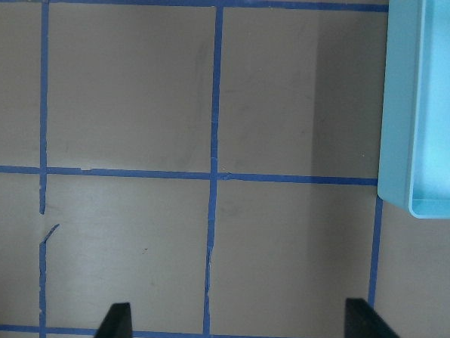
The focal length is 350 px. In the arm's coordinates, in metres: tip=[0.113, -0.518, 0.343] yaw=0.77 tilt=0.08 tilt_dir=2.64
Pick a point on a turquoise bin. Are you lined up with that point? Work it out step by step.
Turquoise bin: pixel (418, 17)
Spot straight below the gripper: (225, 217)
Error right in the picture ≈ 0.223 m
Error up in the picture ≈ 0.238 m
Picture right, in the arm's axes = (cos(yaw), sin(yaw)) = (cos(0.77), sin(0.77)) = (0.718, 0.696)
Picture up, in the arm's axes = (-sin(yaw), cos(yaw)) = (-0.696, 0.718)
Move = error right × picture right + error up × picture up = 0.223 × (0.718, 0.696) + 0.238 × (-0.696, 0.718) = (-0.006, 0.326) m
New position = tip + move = (0.113, -0.518) + (-0.006, 0.326) = (0.107, -0.192) m
Length of the move = √((-0.006)² + 0.326²) = 0.326 m
Lined up (within 0.02 m)? 0.326 ≥ 0.02, so no
